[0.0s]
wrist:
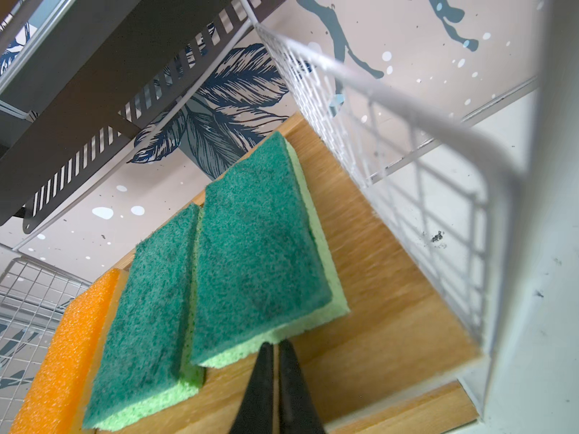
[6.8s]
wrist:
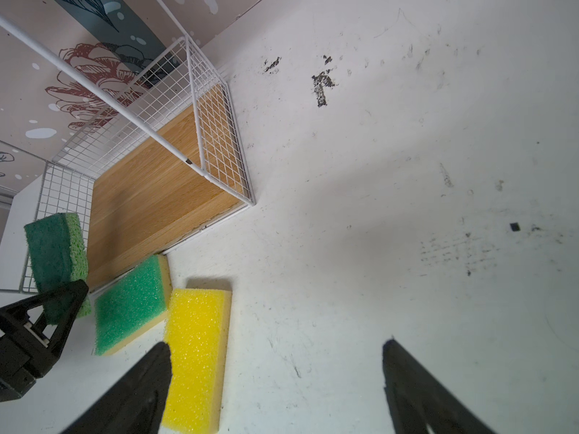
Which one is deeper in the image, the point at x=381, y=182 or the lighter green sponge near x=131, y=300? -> lighter green sponge near x=131, y=300
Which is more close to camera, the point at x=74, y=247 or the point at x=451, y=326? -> point at x=451, y=326
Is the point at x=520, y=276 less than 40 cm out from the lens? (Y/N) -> Y
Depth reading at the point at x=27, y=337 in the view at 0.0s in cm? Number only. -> 53.7
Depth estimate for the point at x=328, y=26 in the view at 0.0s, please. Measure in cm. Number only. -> 33.0
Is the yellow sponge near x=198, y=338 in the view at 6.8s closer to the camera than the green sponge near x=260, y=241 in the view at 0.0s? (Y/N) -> N
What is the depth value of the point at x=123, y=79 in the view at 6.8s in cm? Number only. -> 47.2
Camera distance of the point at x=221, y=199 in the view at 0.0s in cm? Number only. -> 15.6
